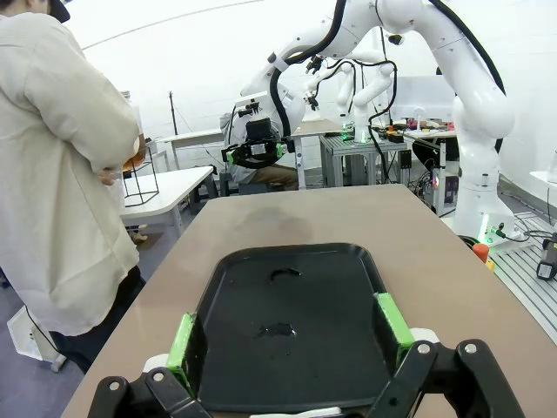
- distance camera the spot at pixel (432, 127)
Roughly is fine.
- about 251 cm
- Depth to the spot at pixel (55, 196), please. Roughly is fine.
- about 40 cm
- Check the photo: how much farther is the spot at pixel (268, 45) than the spot at pixel (531, 294)? Roughly is fine.
- about 298 cm
- Camera-to-spot at pixel (155, 43) range? Roughly is fine.
- about 342 cm
- Can you tell me whether the spot at pixel (527, 229) or the spot at pixel (350, 264) is closer to the camera?
- the spot at pixel (350, 264)
- Tell me the distance between the spot at pixel (268, 45) and the spot at pixel (350, 264). Roughly is fine.
- about 380 cm
- Let me check the distance from the spot at pixel (527, 229) to the spot at pixel (155, 43). Roughly is fine.
- about 434 cm
